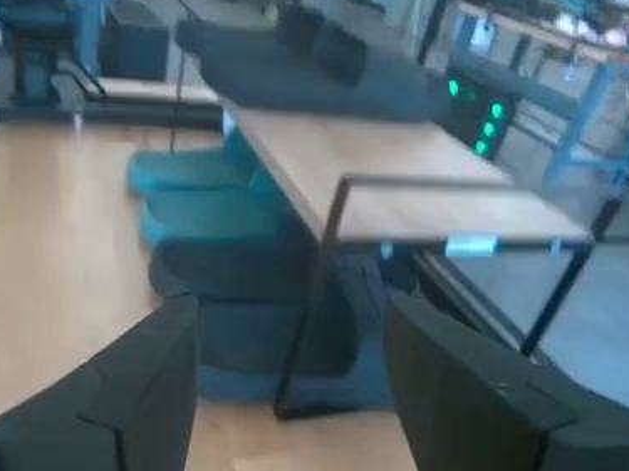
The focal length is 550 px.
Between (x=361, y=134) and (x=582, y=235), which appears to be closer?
(x=582, y=235)

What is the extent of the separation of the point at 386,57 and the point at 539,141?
323.0 centimetres

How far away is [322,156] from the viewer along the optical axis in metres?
0.40

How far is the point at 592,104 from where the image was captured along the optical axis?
3.33 metres

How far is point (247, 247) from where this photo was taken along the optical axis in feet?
1.60

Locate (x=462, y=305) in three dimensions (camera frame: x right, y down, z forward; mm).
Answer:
(131, 64, 511)

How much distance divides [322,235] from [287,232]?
19.2 centimetres

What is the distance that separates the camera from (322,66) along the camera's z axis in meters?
0.52

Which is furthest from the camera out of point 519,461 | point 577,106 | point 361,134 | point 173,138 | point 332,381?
point 577,106

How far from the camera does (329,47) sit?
51.8 centimetres

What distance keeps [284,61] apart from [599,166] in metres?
3.60

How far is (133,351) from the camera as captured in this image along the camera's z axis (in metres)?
0.07

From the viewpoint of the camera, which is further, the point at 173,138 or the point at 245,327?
the point at 173,138

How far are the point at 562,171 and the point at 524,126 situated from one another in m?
0.36

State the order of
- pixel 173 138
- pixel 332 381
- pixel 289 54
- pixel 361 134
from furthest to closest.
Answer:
1. pixel 173 138
2. pixel 289 54
3. pixel 361 134
4. pixel 332 381

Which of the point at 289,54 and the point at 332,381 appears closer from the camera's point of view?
the point at 332,381

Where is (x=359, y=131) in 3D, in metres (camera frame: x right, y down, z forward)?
(0.037, -0.088, 0.467)

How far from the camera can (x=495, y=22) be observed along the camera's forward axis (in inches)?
145.47

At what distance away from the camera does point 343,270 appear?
1.428 feet

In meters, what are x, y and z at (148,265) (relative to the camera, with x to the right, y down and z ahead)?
(-0.151, 0.027, 0.478)

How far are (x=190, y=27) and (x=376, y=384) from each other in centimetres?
37.7

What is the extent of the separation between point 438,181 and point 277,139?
0.12 metres

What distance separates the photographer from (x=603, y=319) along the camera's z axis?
2274mm
